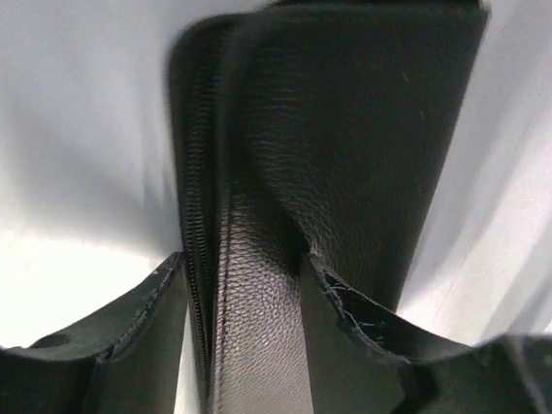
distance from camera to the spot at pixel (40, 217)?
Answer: about 4.6 in
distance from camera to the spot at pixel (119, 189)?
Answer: about 5.0 in
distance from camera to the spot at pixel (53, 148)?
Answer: about 4.4 in
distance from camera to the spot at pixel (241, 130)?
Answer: about 4.9 in
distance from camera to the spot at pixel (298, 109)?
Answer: about 5.2 in
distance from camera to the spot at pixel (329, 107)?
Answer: about 5.4 in
